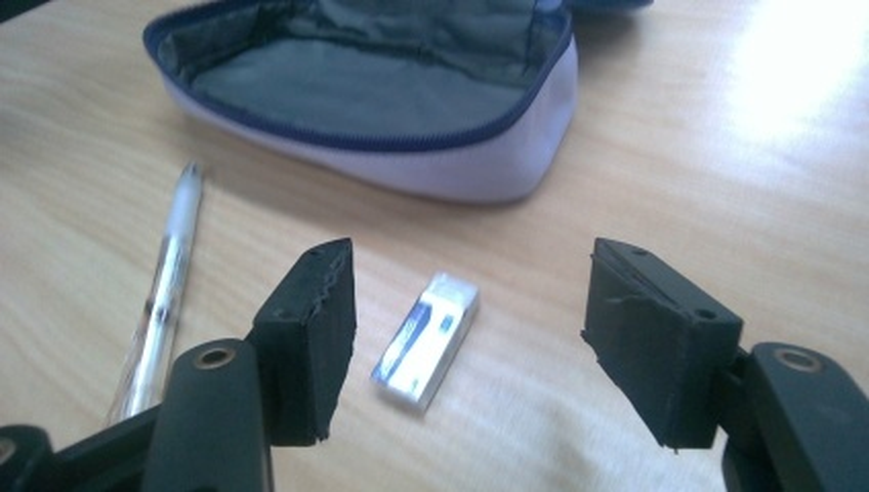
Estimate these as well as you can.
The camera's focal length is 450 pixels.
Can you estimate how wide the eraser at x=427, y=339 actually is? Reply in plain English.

Around 2.0 centimeters, I'd say.

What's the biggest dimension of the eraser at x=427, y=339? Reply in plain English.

It measures roughly 4.4 centimeters.

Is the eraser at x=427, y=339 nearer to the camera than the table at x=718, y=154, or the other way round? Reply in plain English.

The eraser is nearer.

